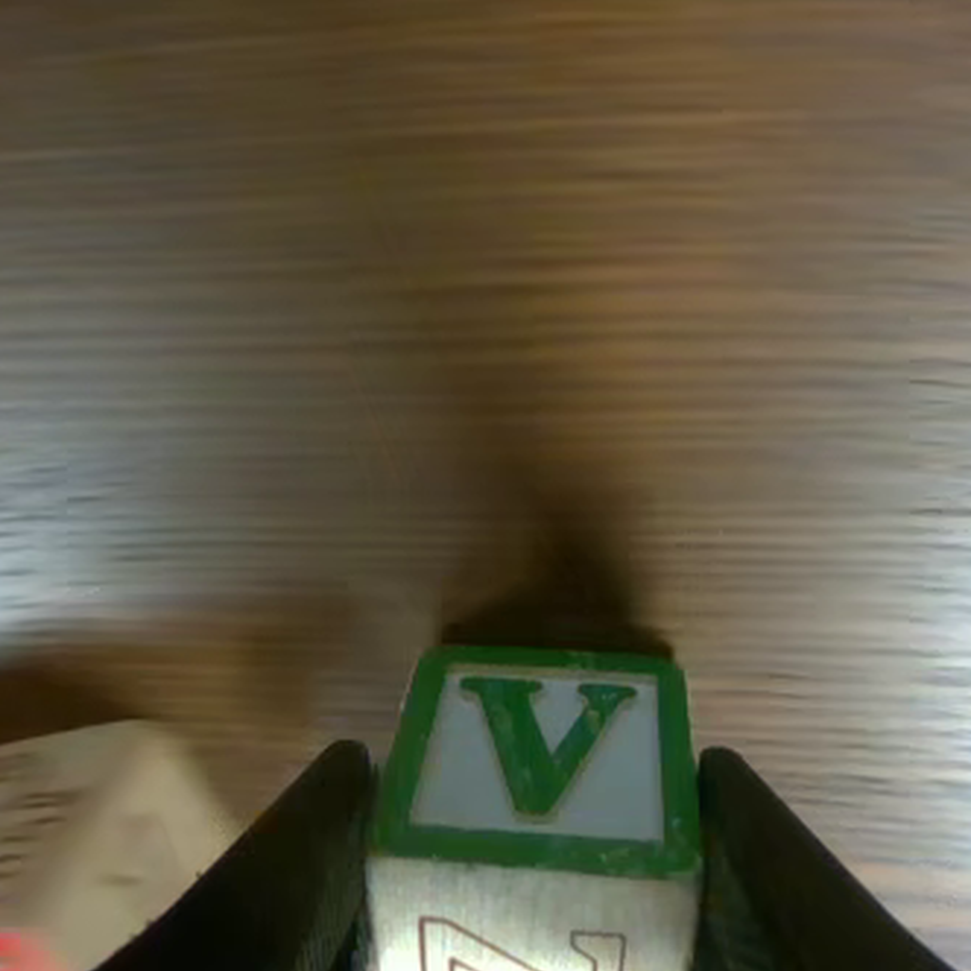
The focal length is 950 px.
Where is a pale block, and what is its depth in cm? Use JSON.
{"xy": [530, 870], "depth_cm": 7.8}
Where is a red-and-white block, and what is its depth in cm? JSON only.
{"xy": [77, 829], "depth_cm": 10.6}
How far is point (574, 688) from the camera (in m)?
0.095
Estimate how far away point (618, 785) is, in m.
0.085
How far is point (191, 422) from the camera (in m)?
0.099
